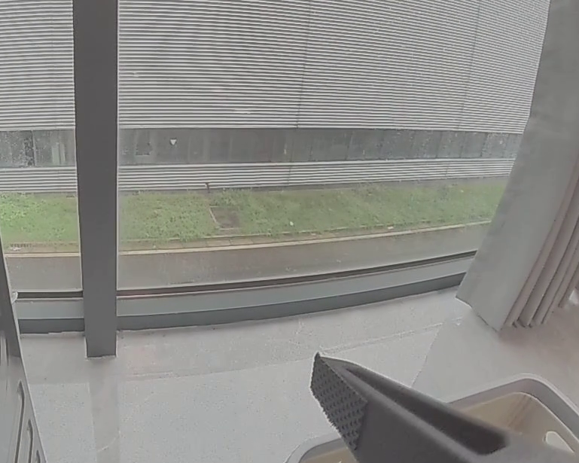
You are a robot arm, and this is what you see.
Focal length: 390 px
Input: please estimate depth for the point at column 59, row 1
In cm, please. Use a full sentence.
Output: Along the camera's viewing axis, the point at column 59, row 1 is 49.3cm out.
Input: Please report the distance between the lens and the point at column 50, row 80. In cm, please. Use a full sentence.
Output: Along the camera's viewing axis, the point at column 50, row 80 is 55.1cm out.
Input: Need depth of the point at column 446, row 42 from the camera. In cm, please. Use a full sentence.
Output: In camera coordinates, the point at column 446, row 42 has a depth of 94.6cm.
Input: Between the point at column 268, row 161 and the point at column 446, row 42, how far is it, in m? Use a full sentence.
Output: Measured in 3D, the distance from the point at column 446, row 42 to the point at column 268, row 161 is 0.547m.
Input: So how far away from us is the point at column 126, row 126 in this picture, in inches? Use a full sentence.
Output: The point at column 126, row 126 sits 27.4in from the camera.
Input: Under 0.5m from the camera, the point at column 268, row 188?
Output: no
